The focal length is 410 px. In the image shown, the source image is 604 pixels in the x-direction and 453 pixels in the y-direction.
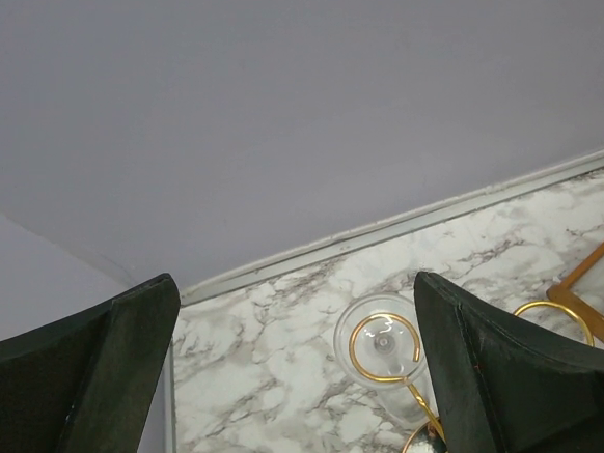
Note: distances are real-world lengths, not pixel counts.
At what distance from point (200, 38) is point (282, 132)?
14.6 cm

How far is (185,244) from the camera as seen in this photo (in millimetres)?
639

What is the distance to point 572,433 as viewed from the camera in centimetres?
5.9

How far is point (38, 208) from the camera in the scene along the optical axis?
512 mm

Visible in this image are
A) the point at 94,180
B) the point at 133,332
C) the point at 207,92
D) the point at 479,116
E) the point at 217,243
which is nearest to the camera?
the point at 133,332

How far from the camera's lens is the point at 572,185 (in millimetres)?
621

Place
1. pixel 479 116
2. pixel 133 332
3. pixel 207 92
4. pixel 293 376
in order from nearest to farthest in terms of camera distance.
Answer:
1. pixel 133 332
2. pixel 207 92
3. pixel 479 116
4. pixel 293 376

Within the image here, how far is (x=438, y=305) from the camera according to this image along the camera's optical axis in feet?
0.398

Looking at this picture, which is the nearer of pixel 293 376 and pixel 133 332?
pixel 133 332

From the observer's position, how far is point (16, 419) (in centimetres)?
6.9

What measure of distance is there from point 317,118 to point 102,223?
1.065 ft

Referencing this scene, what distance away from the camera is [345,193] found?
617 millimetres

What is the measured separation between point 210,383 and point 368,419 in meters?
0.248

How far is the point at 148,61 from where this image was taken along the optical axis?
15.40 inches

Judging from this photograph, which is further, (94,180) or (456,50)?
(94,180)

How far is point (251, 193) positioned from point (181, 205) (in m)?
0.098

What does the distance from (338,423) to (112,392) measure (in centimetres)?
50.5

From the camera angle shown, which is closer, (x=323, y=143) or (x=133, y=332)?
(x=133, y=332)

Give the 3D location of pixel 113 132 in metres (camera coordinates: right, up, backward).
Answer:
(-0.204, 0.102, -0.447)

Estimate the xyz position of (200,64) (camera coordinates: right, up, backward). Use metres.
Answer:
(-0.100, 0.160, -0.405)

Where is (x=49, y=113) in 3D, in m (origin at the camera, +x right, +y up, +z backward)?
(-0.253, 0.113, -0.413)

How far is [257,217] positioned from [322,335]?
0.204m

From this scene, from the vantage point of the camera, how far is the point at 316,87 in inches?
17.82
